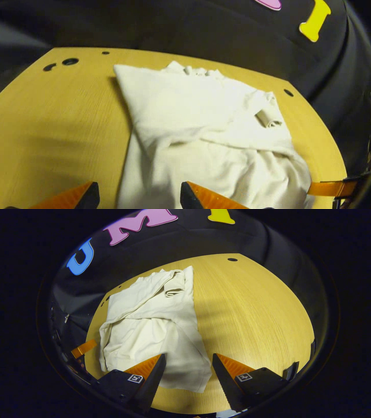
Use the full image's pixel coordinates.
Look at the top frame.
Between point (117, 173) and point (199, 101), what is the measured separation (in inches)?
8.92

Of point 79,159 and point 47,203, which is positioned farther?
point 79,159

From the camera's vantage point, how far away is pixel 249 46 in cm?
54.3

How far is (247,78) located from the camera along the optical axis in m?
0.590

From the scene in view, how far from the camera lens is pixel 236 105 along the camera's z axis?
1.222 ft

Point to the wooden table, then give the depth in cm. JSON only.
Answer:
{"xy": [40, 131], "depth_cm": 19.2}

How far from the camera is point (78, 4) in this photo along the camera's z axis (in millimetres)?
311

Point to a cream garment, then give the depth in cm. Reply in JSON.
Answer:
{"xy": [204, 140], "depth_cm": 29.4}

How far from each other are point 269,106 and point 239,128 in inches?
4.64

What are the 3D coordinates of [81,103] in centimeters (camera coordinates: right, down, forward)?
(-20.1, -0.5, 27.3)

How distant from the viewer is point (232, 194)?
212 millimetres

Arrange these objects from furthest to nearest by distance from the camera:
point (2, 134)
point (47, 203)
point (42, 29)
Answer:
point (42, 29) → point (2, 134) → point (47, 203)

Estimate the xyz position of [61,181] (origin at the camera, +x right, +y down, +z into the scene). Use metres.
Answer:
(-0.159, 0.119, 0.148)

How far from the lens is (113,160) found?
0.204 metres

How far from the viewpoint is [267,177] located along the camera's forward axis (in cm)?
24.7

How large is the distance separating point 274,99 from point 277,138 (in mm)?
120

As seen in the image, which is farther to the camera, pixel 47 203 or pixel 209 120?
pixel 209 120

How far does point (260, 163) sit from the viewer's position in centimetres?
26.5

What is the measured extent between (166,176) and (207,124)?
0.143 m
